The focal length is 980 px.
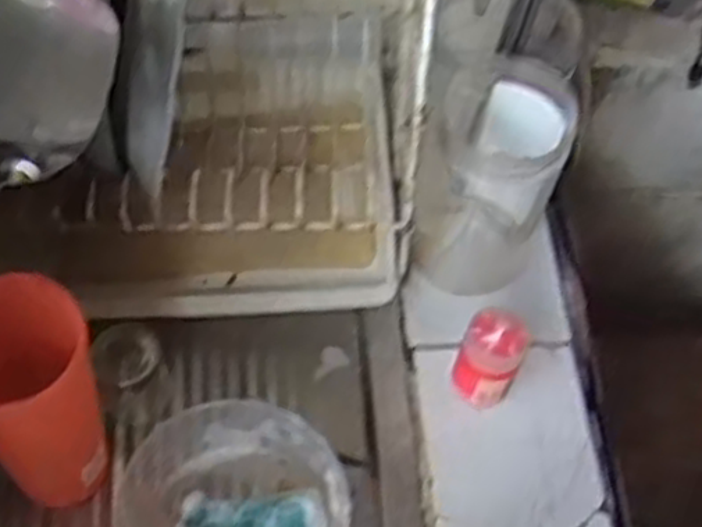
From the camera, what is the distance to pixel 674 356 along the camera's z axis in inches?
43.70

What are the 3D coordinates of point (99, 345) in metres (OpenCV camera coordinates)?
(-0.180, 0.059, 0.684)

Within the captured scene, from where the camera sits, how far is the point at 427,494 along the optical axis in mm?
678

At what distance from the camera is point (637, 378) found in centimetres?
109.7

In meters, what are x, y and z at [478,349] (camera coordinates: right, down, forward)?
(0.083, 0.057, 0.662)

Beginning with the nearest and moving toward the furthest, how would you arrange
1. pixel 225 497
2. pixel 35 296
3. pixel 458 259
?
pixel 35 296, pixel 225 497, pixel 458 259

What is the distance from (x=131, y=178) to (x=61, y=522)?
249 mm

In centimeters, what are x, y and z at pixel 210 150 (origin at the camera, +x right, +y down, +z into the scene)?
(-11.3, -9.1, 78.3)

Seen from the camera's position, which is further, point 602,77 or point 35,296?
point 602,77

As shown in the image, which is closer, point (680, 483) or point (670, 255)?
point (680, 483)

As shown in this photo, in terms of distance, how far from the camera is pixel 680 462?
3.517 feet

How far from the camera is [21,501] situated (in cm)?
66.5

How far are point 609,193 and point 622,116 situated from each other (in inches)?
5.34

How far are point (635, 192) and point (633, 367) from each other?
0.627 ft

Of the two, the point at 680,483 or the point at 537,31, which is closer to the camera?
the point at 537,31

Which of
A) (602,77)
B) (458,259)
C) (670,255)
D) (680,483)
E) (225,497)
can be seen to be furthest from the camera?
(670,255)

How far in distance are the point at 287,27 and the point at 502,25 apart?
17.2cm

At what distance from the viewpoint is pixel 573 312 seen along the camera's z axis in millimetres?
772

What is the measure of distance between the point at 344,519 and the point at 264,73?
40.3 centimetres

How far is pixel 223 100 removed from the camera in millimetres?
834

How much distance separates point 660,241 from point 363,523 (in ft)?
2.183

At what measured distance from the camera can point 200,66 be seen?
82.6 cm

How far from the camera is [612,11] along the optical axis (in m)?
0.970
